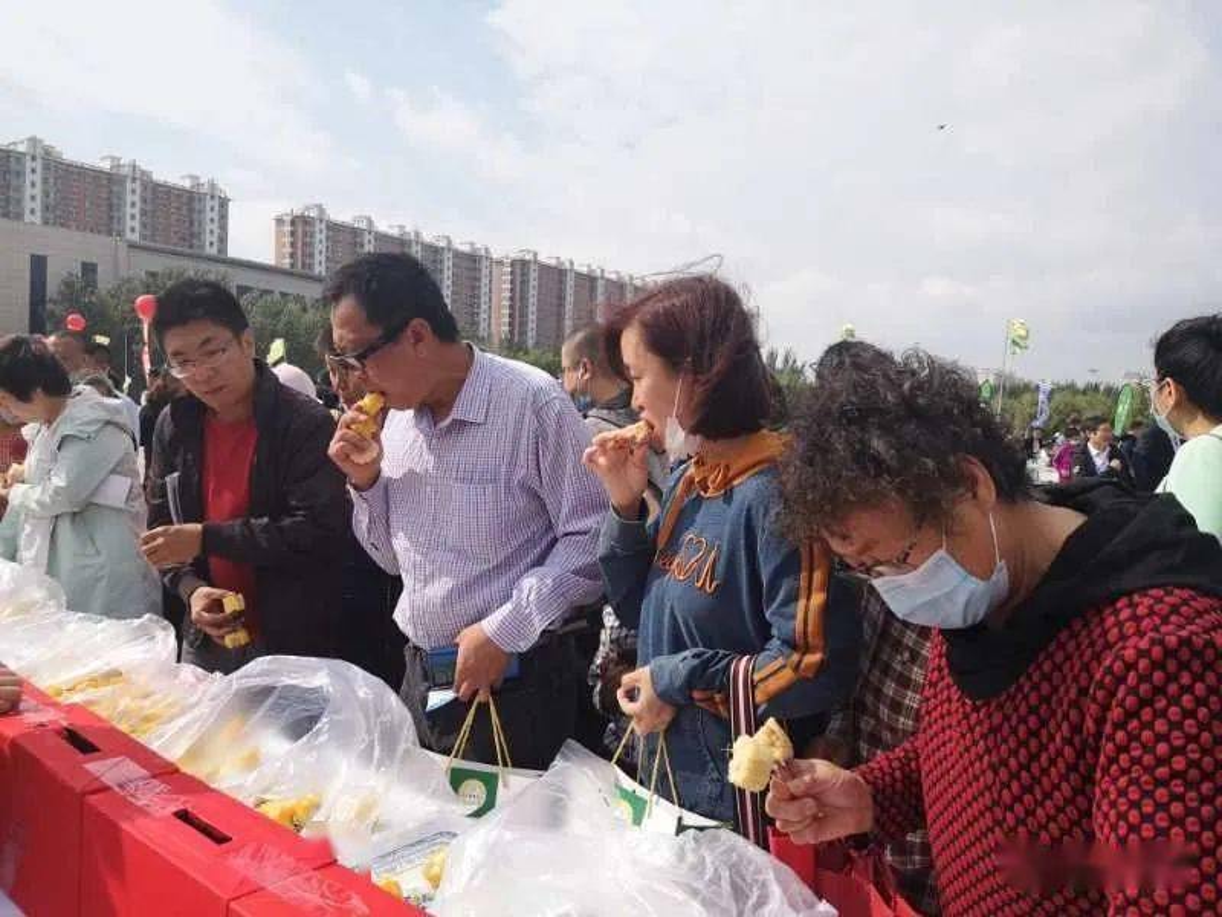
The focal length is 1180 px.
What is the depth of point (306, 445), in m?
2.420
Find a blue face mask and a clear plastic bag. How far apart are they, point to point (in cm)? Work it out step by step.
Blue face mask: pixel (946, 590), depth ≈ 132.7 cm
Clear plastic bag: pixel (304, 745), depth ≈ 178.3 cm
Difference across the image ≈ 88.8 cm
Depth difference = 178.3 − 132.7 = 45.6 cm
Distance = √(difference across the image² + depth difference²) = √(88.8² + 45.6²) = 99.8 cm
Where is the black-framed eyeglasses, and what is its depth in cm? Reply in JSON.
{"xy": [364, 352], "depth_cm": 204.6}
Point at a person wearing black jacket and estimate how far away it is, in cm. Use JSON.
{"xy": [240, 491], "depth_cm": 244.2}
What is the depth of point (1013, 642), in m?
1.278
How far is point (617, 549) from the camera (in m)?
1.864
